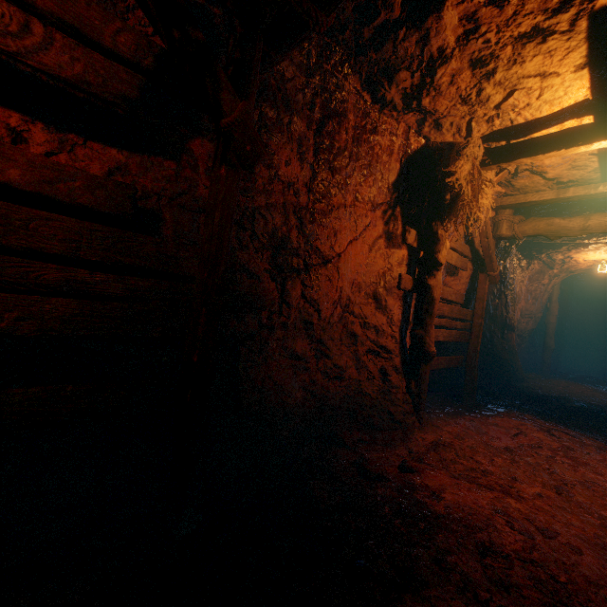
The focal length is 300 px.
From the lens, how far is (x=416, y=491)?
2.81 meters

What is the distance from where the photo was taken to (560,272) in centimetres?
1159

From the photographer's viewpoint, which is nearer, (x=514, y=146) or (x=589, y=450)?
(x=514, y=146)

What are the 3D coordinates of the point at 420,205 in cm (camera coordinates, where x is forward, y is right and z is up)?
(470, 181, 152)

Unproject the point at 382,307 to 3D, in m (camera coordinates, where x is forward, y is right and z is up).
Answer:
(4.64, 1.21, -0.07)

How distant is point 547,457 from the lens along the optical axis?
4.22 metres

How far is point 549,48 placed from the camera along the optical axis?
297cm

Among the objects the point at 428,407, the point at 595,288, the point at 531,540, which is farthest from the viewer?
the point at 595,288

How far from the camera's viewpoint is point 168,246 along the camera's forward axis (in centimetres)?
222

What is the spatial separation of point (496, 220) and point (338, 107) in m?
4.55

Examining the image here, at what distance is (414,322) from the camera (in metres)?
4.75

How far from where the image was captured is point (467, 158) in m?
4.39

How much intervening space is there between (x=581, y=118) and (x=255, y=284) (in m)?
4.72

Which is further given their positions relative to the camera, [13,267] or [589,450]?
[589,450]

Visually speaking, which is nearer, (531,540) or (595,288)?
(531,540)

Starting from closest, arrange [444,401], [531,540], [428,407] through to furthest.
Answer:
1. [531,540]
2. [428,407]
3. [444,401]

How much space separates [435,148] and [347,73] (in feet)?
6.43

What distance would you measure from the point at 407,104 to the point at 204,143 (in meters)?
2.82

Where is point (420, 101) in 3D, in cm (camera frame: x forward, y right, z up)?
(384, 148, 255)

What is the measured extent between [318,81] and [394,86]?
0.96 m

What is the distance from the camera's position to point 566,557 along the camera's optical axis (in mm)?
2197

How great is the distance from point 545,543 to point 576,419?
19.4 ft

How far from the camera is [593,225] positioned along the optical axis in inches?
215
